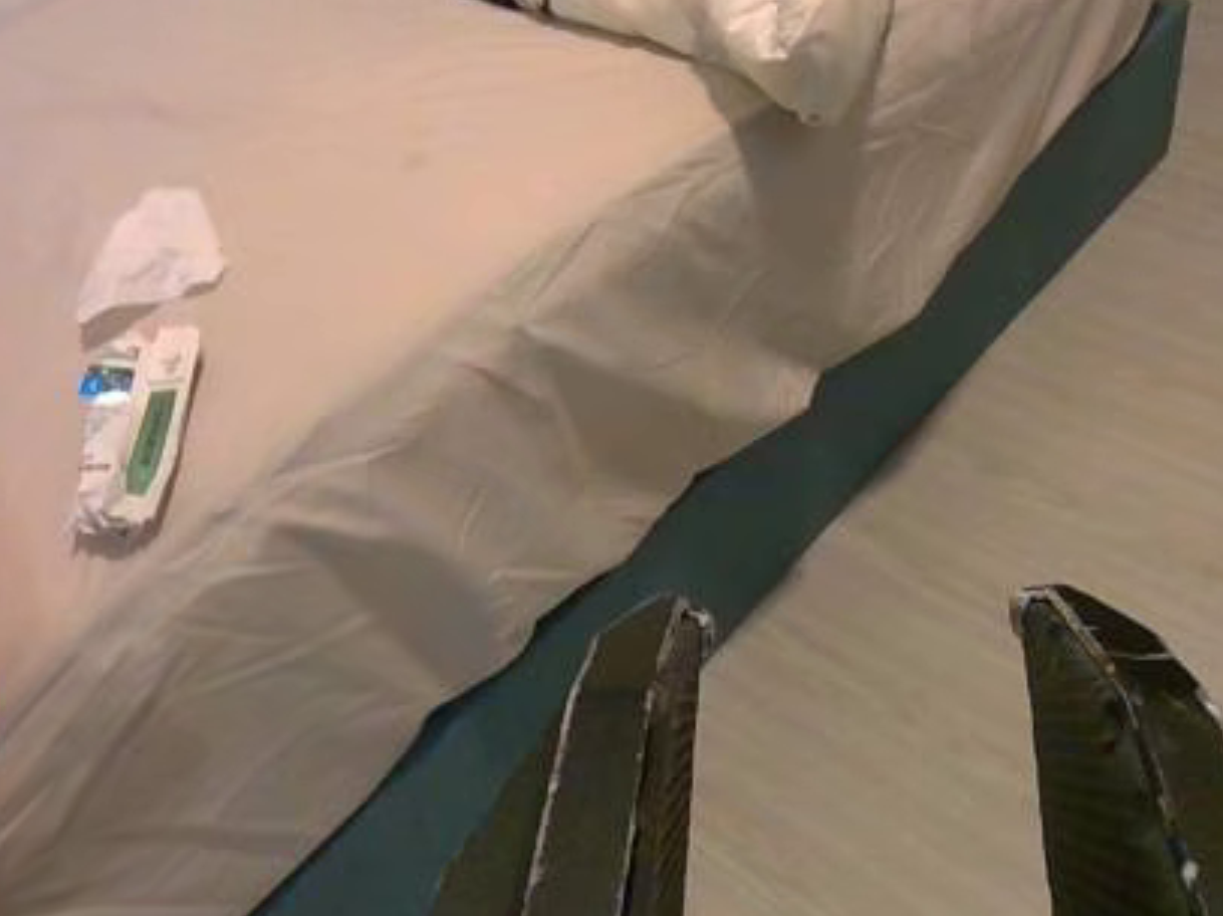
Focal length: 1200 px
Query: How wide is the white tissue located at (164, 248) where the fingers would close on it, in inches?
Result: 3 inches.
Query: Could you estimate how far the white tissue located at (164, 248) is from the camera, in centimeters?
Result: 72 centimeters.
